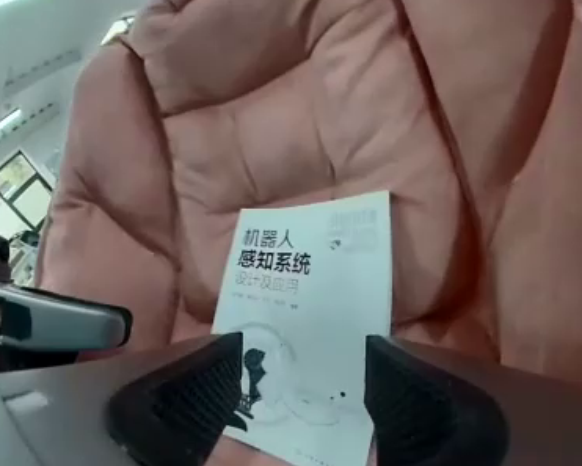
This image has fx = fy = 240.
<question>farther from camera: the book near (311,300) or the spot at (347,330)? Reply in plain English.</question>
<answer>My answer is the book near (311,300).</answer>
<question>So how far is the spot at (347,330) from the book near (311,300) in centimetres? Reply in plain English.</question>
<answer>About 4.3 cm.</answer>
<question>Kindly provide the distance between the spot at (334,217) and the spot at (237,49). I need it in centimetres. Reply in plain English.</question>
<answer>I get 21.1 cm.</answer>
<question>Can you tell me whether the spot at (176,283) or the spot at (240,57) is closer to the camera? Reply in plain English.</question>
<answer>The spot at (240,57) is closest.</answer>
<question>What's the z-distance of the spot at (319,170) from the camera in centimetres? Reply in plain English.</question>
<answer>23.1 cm, roughly.</answer>
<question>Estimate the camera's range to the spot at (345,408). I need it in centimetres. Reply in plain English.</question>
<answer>Its depth is about 16.5 cm.</answer>
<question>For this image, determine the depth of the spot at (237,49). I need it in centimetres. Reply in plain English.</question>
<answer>Approximately 21.8 cm.</answer>
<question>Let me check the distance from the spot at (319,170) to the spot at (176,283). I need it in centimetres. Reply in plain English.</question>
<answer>Looks like 24.3 cm.</answer>
